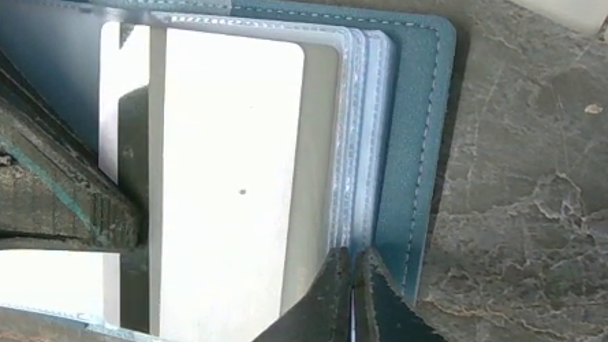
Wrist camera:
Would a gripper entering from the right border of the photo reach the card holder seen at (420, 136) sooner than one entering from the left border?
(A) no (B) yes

(B)

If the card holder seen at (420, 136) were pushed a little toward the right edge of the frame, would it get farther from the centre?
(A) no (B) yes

(B)

